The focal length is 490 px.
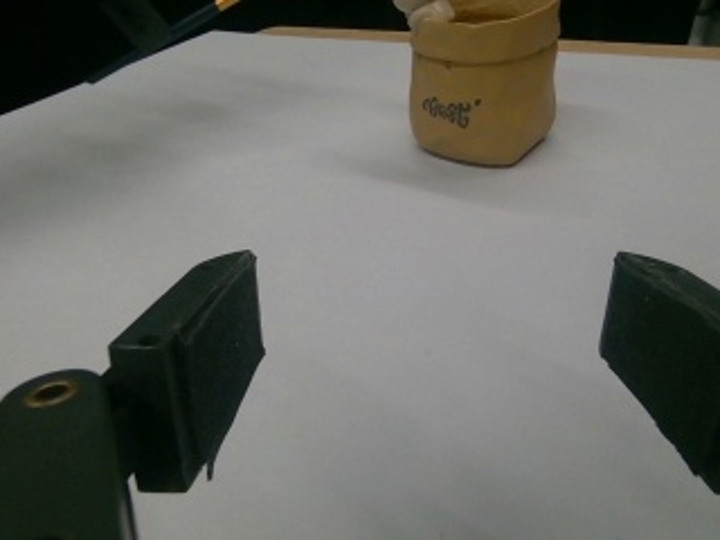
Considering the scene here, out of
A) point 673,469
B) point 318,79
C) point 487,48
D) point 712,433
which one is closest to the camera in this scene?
point 712,433

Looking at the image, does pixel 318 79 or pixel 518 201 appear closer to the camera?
pixel 518 201

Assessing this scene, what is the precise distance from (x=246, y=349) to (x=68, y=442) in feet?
0.13

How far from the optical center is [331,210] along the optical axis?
10.60 inches

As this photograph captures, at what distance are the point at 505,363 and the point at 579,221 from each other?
0.303 ft

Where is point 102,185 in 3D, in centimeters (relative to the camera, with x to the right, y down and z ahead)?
(-17.7, -5.8, 34.8)

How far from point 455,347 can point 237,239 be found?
13.9cm

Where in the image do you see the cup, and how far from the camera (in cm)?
(484,79), 24.0 cm

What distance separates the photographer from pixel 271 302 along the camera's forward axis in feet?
0.72

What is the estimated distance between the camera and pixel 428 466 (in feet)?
0.48

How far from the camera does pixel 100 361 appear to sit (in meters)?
0.21

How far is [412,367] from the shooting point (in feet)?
0.58

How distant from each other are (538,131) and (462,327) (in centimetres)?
14.0

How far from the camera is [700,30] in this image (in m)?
1.29

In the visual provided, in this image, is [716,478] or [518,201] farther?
[518,201]

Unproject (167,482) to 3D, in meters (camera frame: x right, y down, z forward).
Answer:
(-0.028, 0.031, 0.073)

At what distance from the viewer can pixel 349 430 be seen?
162 mm

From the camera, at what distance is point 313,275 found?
0.750 ft
